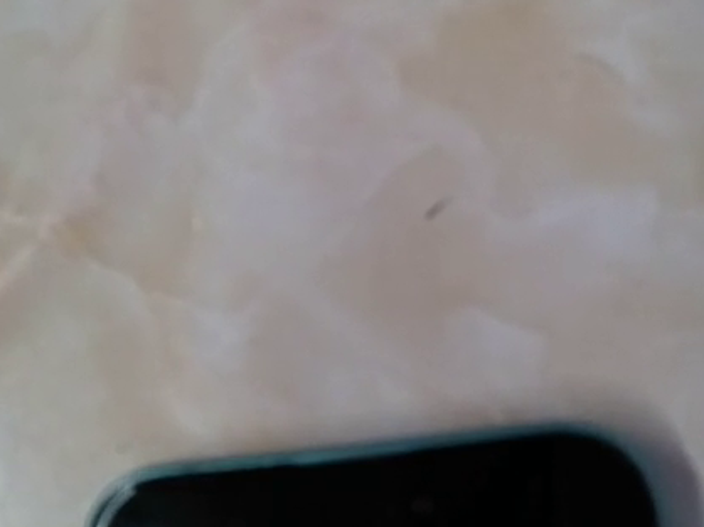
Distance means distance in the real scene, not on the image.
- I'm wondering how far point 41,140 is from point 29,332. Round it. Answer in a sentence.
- It's about 3 centimetres.
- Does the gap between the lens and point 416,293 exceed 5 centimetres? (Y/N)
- Y
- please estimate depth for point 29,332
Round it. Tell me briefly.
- Depth: 11 centimetres.
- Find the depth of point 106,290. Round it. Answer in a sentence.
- Its depth is about 11 centimetres.
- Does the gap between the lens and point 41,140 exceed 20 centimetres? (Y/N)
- N
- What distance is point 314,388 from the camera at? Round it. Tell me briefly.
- About 11 centimetres from the camera.
